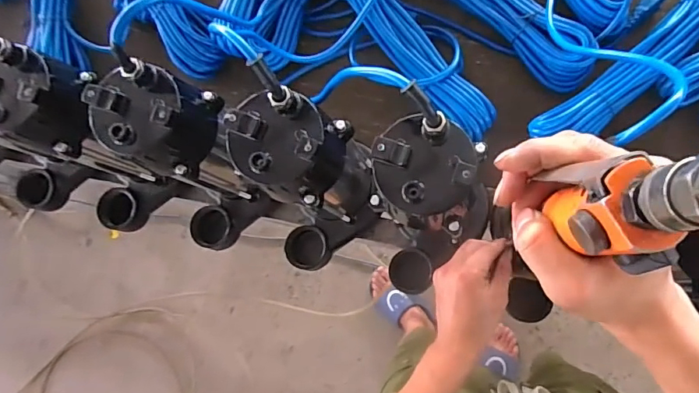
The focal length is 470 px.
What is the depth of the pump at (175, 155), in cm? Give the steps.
Opposite edges: (122, 51), (122, 230)
Physical span ~ 19.4 cm
Span in the image = 230 - 51 = 179 px
Distance = focal length * physical span / span in the image = 470 * 19.4 / 179 = 50.9 cm
